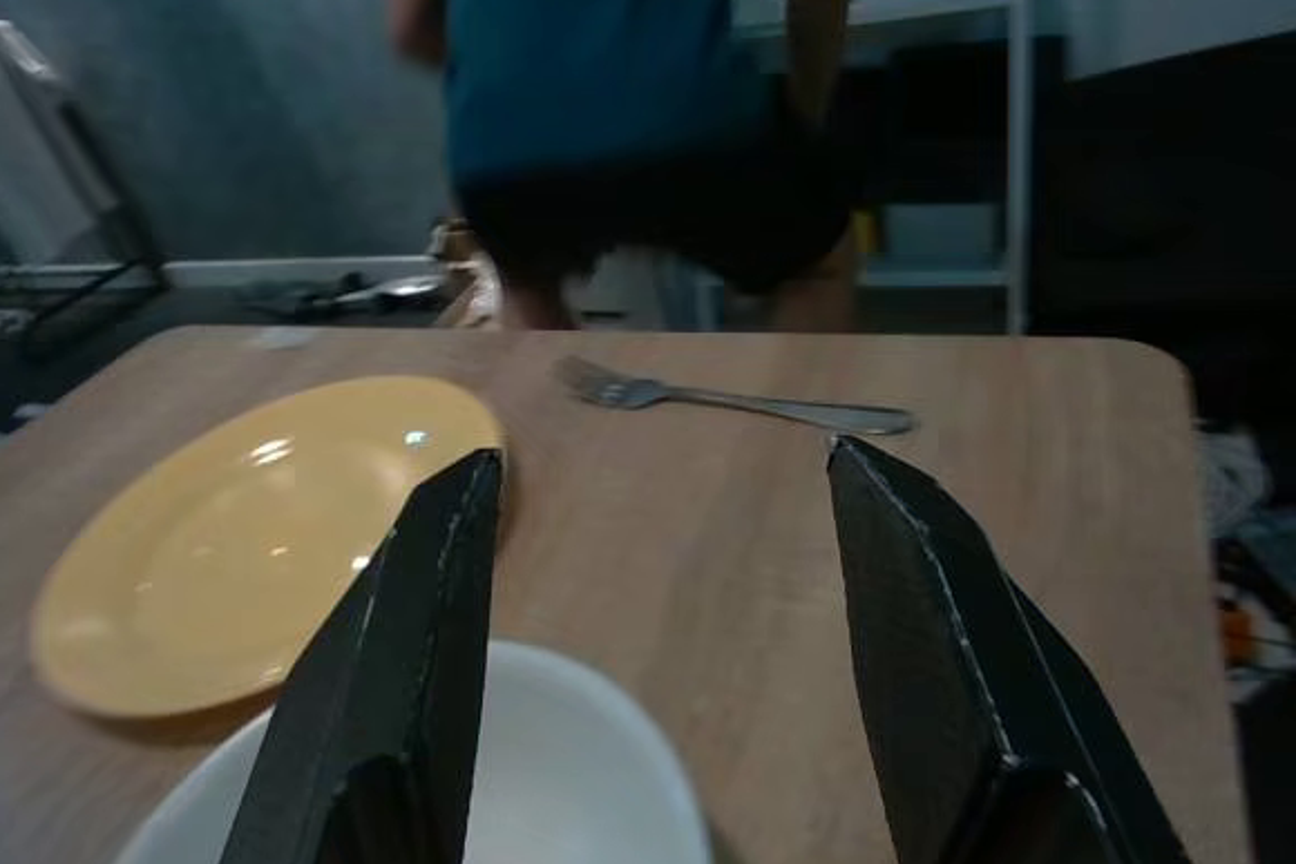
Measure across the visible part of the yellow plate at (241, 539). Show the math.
Physical size ≈ 21.4 cm
Opposite edges: (83, 713), (391, 375)
Apparent size = √((391 − 83)² + (713 − 375)²) = 457 px
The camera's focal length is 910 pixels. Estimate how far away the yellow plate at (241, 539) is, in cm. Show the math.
Distance = focal length × physical size / apparent size = 910 × 21.4 / 457 = 42.6 cm
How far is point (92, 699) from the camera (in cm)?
35.4
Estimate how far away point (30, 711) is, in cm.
38.4
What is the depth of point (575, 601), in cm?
36.0
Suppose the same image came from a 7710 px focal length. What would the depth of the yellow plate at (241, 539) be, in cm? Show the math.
Distance = focal length × physical size / apparent size = 7710 × 21.4 / 457 = 361.0 cm
